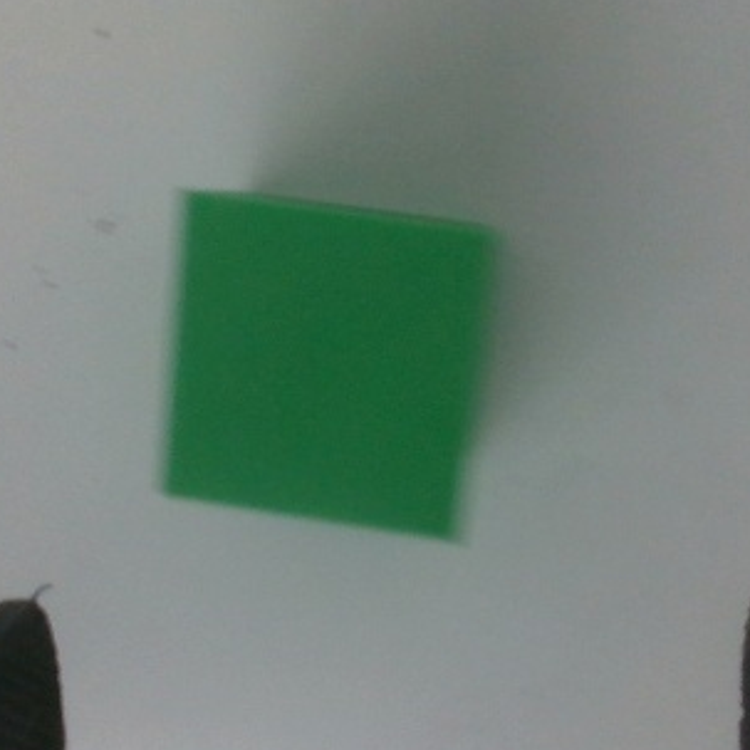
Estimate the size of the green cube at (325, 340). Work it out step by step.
Actual size ≈ 5.2 cm
Edge pixels: (302, 516), (344, 207)
Apparent size = √((344 − 302)² + (516 − 207)²) = 312 px
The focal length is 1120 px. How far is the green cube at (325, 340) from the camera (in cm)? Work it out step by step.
Depth = focal length × actual size ÷ apparent size = 1120 × 5.2 ÷ 312 = 18.7 cm
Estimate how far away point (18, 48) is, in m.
0.23
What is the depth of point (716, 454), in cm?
22.9
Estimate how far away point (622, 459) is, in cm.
23.1
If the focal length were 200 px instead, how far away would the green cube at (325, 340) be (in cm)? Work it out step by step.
Depth = focal length × actual size ÷ apparent size = 200 × 5.2 ÷ 312 = 3.3 cm
